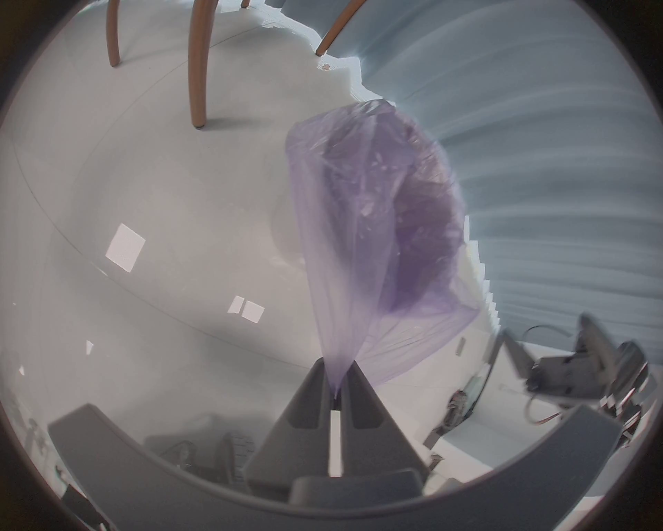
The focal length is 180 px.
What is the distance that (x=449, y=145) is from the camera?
1.514 feet

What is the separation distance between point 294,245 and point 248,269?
102 millimetres

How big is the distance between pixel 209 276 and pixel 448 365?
1.168 m

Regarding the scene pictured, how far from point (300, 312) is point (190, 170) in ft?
1.162

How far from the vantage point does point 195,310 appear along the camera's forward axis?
267mm

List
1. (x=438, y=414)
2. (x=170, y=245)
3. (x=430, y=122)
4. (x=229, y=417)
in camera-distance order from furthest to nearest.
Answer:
(x=438, y=414) → (x=430, y=122) → (x=229, y=417) → (x=170, y=245)

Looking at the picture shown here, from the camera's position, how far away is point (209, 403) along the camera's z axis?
277 mm

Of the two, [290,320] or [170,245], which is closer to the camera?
[170,245]

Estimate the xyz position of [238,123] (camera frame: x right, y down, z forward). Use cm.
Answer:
(-18.8, -28.8, 27.6)

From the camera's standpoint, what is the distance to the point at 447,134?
444 mm

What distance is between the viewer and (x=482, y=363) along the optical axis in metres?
1.409

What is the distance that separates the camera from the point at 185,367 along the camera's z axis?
0.258 metres

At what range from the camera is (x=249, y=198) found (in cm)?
30.5

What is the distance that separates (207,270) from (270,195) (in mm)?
184

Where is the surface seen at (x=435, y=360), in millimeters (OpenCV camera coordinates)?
(501, 452, 722)

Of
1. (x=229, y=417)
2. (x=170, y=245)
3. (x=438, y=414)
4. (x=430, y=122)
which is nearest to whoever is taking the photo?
(x=170, y=245)

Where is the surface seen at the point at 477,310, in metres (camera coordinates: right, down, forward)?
(0.909, 0.275, 0.907)

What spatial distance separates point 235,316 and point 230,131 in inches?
14.26

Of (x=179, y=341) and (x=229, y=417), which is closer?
(x=179, y=341)

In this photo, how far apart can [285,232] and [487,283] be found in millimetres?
1321

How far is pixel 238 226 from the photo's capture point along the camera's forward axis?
30.0cm

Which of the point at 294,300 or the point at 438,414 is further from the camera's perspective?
the point at 438,414

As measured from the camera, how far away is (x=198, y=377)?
269 mm
